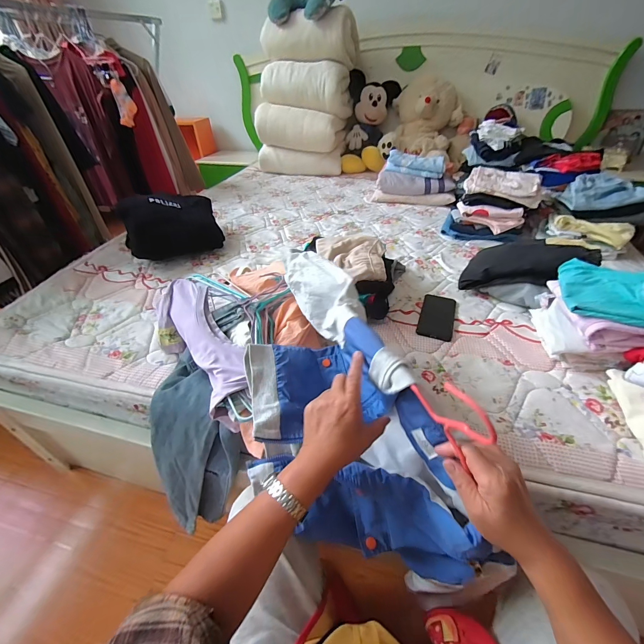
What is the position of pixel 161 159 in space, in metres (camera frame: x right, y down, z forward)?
(-0.717, -0.725, 1.371)

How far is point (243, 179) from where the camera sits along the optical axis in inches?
62.91

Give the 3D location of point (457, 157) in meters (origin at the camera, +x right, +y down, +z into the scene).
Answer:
(0.823, -0.993, 1.864)

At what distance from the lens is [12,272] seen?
865 mm

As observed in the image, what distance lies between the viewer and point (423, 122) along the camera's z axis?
1729mm

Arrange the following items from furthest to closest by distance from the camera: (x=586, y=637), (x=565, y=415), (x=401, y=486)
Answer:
(x=565, y=415), (x=401, y=486), (x=586, y=637)

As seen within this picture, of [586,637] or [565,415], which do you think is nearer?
[586,637]

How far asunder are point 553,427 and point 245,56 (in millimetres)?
2441

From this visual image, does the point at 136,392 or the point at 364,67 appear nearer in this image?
the point at 136,392

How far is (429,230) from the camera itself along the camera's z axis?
114.5 centimetres

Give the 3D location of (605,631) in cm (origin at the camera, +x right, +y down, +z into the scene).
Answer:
(25.3, 27.7, 27.5)

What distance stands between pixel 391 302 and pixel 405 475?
1.486 feet

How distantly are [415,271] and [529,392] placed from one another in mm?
449

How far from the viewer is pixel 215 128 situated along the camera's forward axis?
6.949 ft

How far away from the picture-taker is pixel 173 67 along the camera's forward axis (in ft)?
6.154

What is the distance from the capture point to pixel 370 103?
5.663 ft

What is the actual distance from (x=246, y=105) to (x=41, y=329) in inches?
74.53

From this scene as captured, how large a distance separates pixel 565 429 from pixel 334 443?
1.439ft

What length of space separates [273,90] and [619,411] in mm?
1791

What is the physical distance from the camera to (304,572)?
42.9cm

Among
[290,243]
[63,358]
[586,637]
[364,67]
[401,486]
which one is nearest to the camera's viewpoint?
[586,637]

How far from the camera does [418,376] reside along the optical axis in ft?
2.024
